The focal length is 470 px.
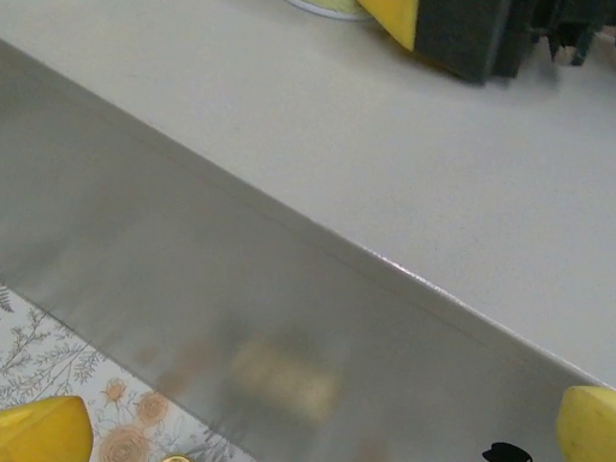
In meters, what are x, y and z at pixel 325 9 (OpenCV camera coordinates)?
(0.008, -0.099, 0.211)

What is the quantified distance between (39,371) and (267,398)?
270 millimetres

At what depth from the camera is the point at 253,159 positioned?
0.153m

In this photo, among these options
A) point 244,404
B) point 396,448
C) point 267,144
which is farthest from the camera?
point 244,404

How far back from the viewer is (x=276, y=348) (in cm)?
22.1

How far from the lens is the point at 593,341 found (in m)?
0.135

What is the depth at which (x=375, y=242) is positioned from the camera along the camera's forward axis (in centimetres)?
14.2

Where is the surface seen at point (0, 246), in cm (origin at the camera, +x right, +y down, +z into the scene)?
(-23.9, 1.2, 36.5)

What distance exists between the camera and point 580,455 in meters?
0.084

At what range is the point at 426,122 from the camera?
181 millimetres

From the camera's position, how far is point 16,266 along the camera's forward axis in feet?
1.268

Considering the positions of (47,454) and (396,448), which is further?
(396,448)

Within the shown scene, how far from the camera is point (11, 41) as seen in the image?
0.165 metres

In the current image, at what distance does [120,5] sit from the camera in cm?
18.8

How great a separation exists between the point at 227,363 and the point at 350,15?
19.6cm

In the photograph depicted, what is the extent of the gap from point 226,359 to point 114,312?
0.103m

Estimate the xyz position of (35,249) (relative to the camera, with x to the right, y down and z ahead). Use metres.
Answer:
(-0.187, 0.013, 0.322)

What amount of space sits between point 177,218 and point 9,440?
0.118 metres

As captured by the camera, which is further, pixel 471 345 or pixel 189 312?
pixel 189 312

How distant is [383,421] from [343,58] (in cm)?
16.2

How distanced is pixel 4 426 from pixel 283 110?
0.127 meters

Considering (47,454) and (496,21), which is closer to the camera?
(47,454)

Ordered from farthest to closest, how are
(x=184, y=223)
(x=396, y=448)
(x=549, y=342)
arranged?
(x=396, y=448)
(x=184, y=223)
(x=549, y=342)
